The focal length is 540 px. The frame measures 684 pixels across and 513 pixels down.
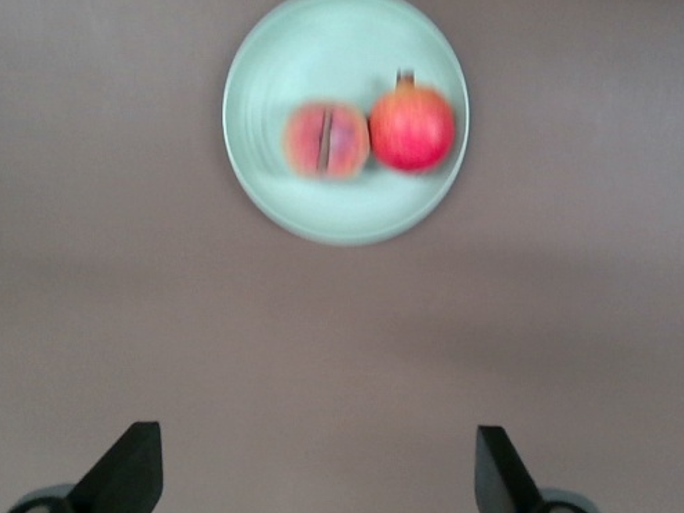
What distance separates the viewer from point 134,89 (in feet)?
1.662

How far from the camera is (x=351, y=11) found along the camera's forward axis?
0.479 metres

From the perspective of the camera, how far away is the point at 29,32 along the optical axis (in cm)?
49.5

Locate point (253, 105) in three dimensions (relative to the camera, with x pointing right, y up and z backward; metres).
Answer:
(-0.083, 0.142, -0.502)

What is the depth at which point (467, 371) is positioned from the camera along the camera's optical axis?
56.8 centimetres

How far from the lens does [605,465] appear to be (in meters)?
0.590

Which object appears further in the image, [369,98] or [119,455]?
[369,98]

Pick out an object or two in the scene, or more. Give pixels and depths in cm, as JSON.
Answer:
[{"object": "green plate", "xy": [326, 33], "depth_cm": 48.8}]

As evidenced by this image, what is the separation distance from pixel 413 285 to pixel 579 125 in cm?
22.7

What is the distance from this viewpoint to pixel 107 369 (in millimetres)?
572

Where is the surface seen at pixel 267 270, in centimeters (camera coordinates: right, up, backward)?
(-7.5, -1.4, -54.6)

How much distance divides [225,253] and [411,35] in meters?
0.276

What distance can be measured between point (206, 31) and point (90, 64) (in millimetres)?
114

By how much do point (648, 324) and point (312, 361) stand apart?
1.173 ft

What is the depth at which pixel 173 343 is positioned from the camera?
0.565 metres

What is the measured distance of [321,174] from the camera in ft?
1.521

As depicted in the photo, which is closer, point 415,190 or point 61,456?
point 415,190

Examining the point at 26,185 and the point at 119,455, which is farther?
the point at 26,185
